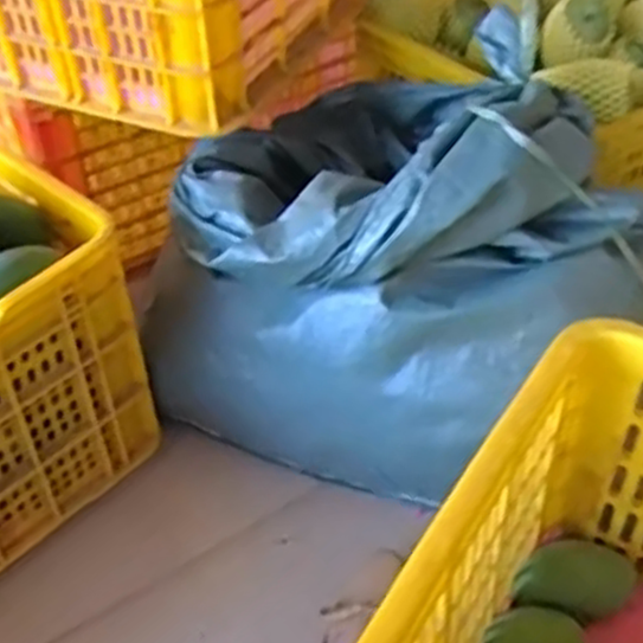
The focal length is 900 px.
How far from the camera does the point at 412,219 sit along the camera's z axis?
739 mm

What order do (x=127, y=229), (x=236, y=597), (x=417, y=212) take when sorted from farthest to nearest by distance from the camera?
(x=127, y=229) → (x=236, y=597) → (x=417, y=212)

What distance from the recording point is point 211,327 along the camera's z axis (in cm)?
94.5

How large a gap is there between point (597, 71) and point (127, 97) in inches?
19.19

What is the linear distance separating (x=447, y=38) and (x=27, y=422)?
69.8 centimetres

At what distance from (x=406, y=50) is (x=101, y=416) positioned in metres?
0.610

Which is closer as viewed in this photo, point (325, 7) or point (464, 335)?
point (464, 335)

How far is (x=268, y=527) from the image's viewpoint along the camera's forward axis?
0.957m

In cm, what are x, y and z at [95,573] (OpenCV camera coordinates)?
(-23.3, 26.0, 92.3)

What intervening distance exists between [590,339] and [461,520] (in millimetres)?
207

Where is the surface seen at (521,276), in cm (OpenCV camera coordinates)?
(17.9, -4.0, 80.9)

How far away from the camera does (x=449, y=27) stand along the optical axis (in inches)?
44.87

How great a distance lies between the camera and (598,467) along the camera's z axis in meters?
0.801

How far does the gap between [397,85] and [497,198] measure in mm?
384

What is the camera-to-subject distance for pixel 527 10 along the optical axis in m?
0.847

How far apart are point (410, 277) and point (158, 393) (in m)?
0.364

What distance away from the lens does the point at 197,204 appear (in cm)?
88.0

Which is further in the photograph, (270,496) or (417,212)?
(270,496)

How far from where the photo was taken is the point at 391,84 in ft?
3.547

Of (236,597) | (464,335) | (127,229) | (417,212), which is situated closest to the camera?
(417,212)

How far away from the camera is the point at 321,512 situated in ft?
3.140

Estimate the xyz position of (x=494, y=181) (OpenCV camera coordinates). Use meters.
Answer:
(0.140, -0.113, 0.729)

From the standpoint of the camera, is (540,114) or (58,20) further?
(58,20)
